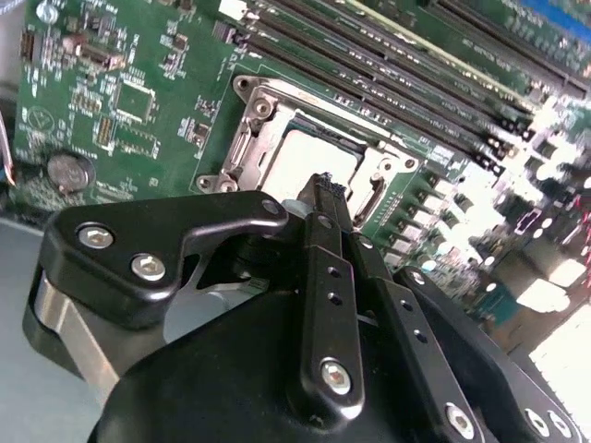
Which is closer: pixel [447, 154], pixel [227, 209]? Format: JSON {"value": "pixel [227, 209]"}
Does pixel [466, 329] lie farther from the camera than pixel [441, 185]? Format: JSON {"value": false}
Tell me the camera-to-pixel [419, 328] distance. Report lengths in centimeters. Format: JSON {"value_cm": 8.7}
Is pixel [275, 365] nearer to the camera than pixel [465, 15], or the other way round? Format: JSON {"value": "pixel [275, 365]"}
